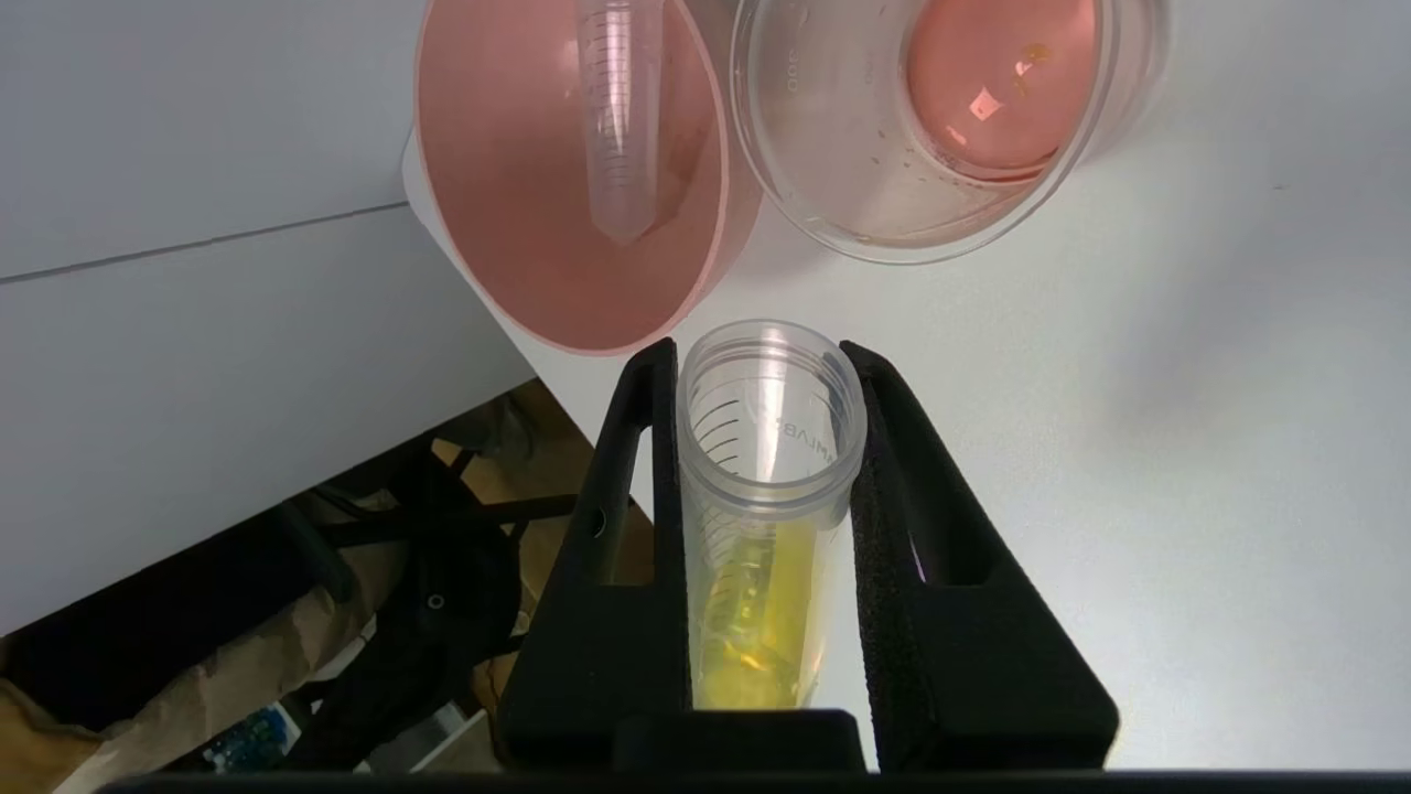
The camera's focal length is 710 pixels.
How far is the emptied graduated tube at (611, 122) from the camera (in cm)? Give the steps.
Actual size ≈ 2.8 cm
Edges: (586, 122), (658, 122)
Size in the image = 658 − 586 = 72 px
Distance from the camera = focal length × actual size / size in the image = 710 × 2.8 / 72 = 27.6 cm
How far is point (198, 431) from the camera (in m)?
0.49
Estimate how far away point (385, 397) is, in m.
0.67
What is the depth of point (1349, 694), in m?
0.23
